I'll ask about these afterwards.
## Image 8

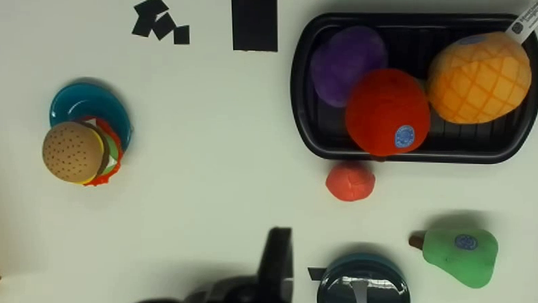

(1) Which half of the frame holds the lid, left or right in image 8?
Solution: right
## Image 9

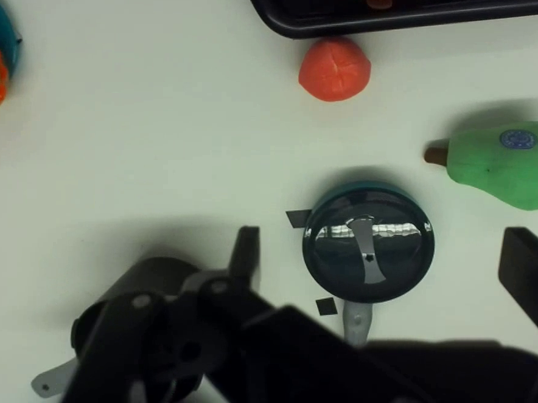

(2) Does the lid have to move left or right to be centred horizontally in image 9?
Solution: left
